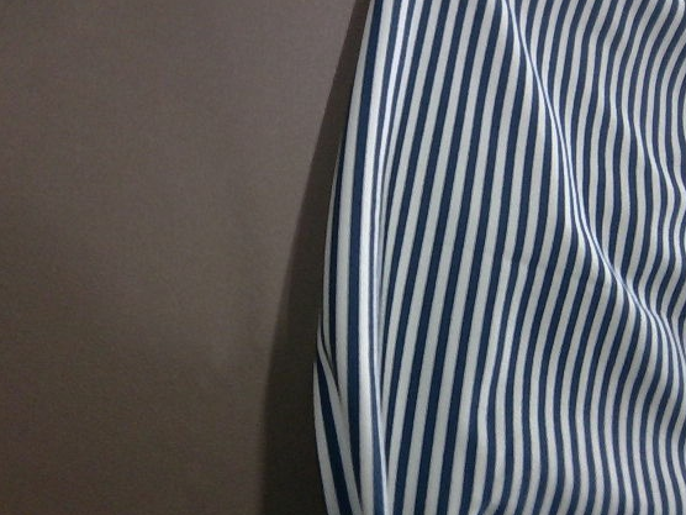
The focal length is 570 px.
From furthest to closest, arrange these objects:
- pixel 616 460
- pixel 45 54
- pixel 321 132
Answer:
pixel 616 460, pixel 321 132, pixel 45 54

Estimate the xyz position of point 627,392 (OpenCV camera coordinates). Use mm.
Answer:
(100, 47, 204)

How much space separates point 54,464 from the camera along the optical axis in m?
0.142

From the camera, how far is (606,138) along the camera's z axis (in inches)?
8.50

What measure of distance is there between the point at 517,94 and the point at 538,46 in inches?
1.04

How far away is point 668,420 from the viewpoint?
20.8 cm

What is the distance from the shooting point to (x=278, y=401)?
0.536 feet

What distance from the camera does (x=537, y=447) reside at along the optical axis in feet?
0.610

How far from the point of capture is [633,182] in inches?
8.48

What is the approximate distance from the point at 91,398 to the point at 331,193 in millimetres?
87

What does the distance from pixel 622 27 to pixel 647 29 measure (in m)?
0.012

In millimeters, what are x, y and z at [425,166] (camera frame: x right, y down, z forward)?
(27, -30, 188)

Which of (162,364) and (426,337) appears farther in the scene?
(426,337)

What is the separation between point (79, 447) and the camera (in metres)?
0.145

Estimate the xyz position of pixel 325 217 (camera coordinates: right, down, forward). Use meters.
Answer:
(-0.005, -0.012, 0.174)

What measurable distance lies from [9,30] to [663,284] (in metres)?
0.228

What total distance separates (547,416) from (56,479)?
14.7cm

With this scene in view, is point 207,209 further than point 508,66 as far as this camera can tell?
No

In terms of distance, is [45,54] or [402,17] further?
[402,17]

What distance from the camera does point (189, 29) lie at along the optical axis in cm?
16.6

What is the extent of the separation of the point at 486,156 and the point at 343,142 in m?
0.052

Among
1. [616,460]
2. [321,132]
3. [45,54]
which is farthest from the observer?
[616,460]

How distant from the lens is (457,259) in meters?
0.186
